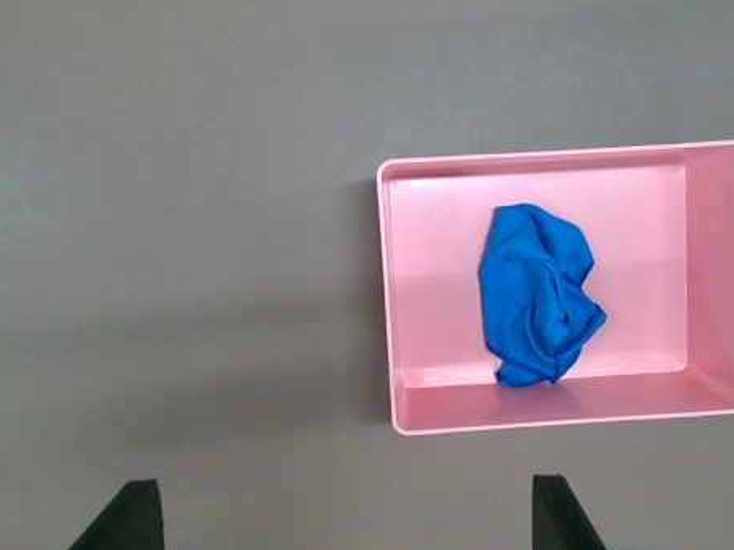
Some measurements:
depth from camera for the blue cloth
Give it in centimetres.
59.0 centimeters.
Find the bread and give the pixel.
Bread not found.
